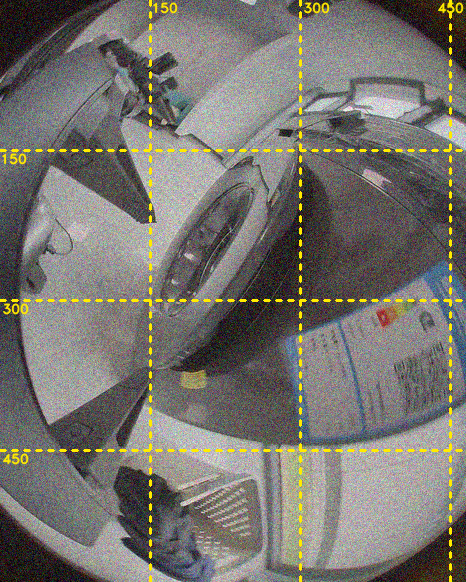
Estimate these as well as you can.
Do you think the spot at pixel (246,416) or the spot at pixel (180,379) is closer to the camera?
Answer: spot at pixel (246,416)
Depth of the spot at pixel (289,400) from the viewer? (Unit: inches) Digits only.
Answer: 3.2
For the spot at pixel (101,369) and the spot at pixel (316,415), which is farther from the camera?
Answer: spot at pixel (101,369)
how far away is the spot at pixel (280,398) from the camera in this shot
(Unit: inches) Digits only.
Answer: 3.4
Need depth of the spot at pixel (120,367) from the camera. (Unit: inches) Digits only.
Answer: 17.6
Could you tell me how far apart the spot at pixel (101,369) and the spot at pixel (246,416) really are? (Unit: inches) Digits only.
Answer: 22.4
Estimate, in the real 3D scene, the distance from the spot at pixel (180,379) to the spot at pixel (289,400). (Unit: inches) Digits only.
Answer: 5.9
